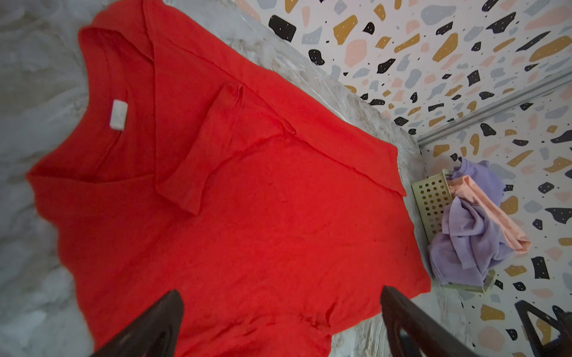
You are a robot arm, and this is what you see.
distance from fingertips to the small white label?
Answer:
8.4 in in a straight line.
